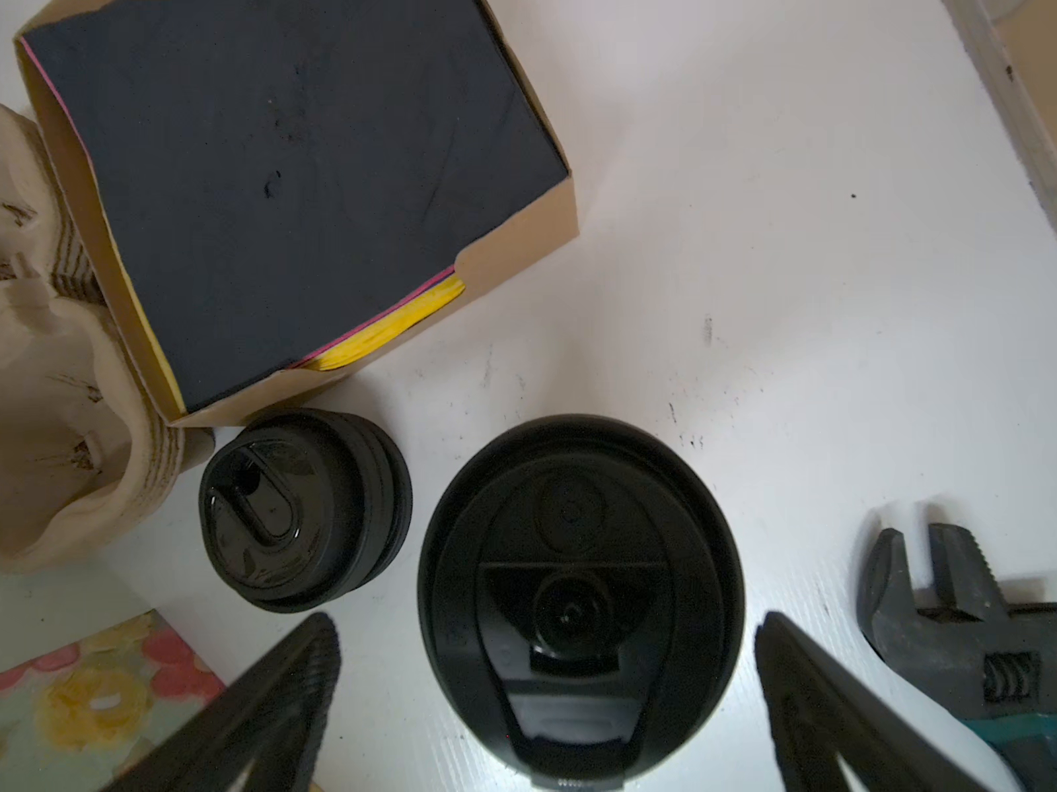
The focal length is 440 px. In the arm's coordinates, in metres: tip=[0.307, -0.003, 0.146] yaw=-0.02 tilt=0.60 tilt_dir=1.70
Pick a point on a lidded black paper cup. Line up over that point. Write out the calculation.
Lidded black paper cup: at (580, 589)
Where the gripper would land: (548, 622)
Offset right in the image: about 0.008 m
Offset up in the image: about 0.007 m
Image right, in the arm's axes = (cos(yaw), sin(yaw)) = (cos(-0.02), sin(-0.02)) = (1.000, -0.020)
Image up, in the arm's axes = (-sin(yaw), cos(yaw)) = (0.020, 1.000)
Move = offset right * image right + offset up * image up = 0.008 * (1.000, -0.020) + 0.007 * (0.020, 1.000) = (0.008, 0.007) m
Target = tip + move = (0.307, -0.003) + (0.008, 0.007) = (0.315, 0.004) m
Length of the move = sqrt(0.008^2 + 0.007^2) = 0.011 m
Lined up already (within 0.02 m)? 0.011 < 0.02, so yes
